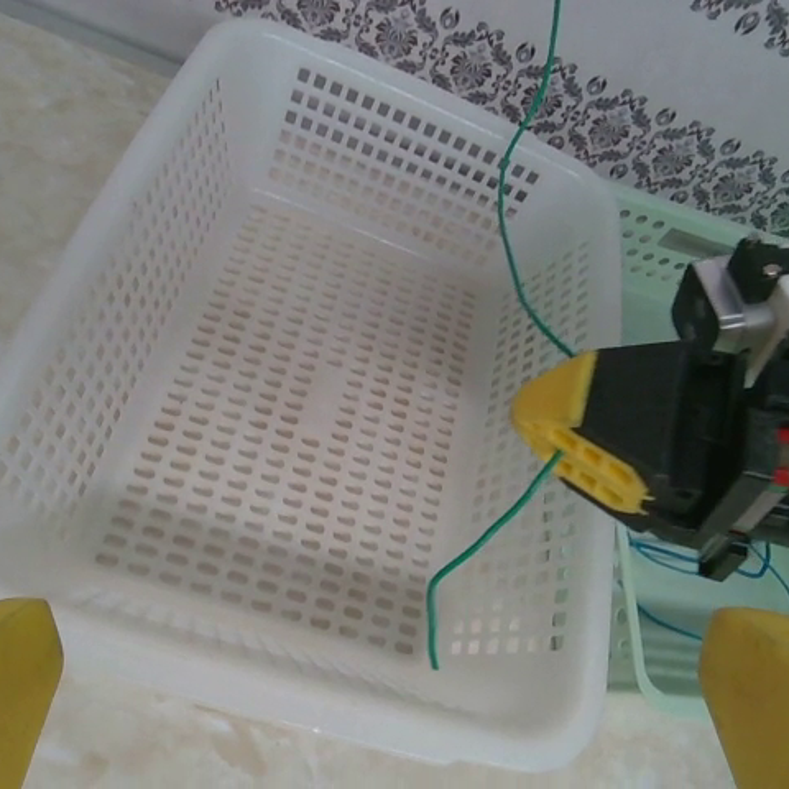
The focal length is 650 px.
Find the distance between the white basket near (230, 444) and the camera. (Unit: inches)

14.1

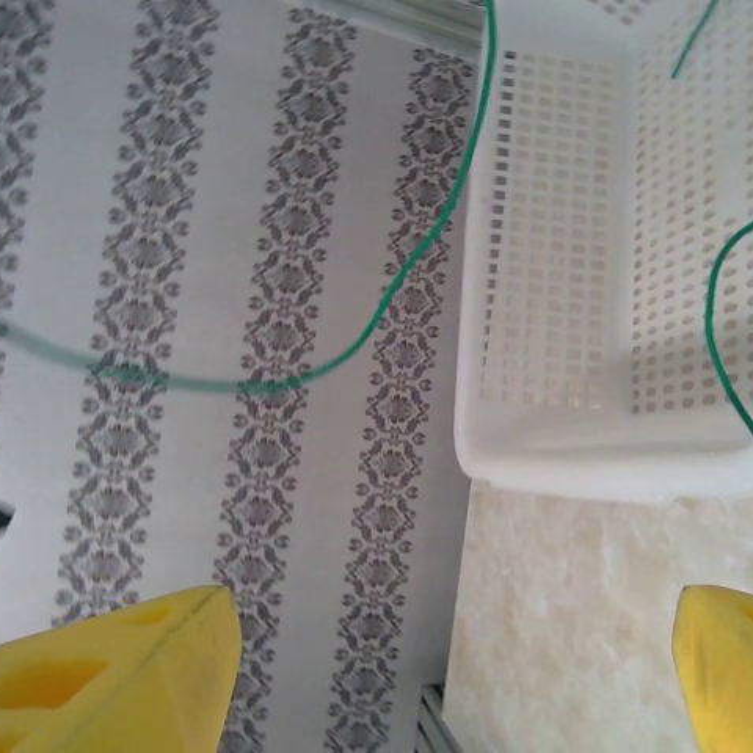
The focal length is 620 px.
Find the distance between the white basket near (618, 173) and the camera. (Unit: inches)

16.9

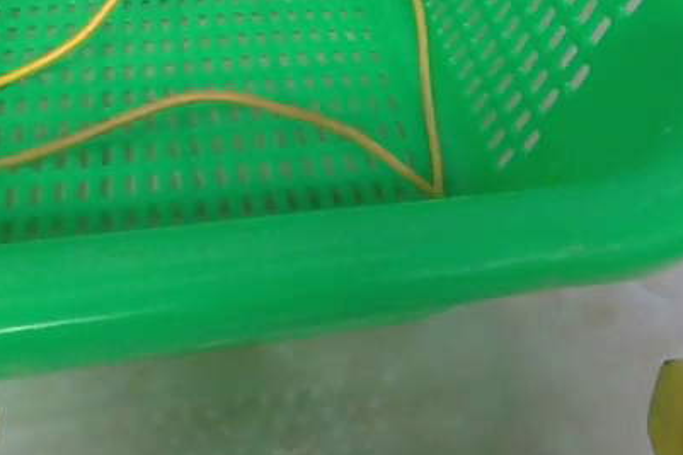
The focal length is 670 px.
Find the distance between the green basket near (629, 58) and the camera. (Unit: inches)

5.6

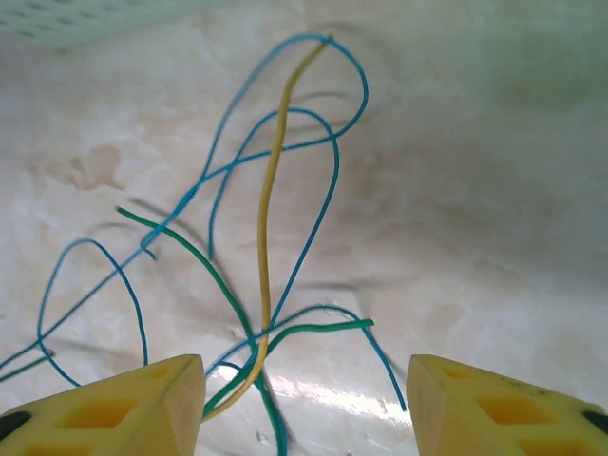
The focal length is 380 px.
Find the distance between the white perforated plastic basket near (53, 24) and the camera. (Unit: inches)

7.5

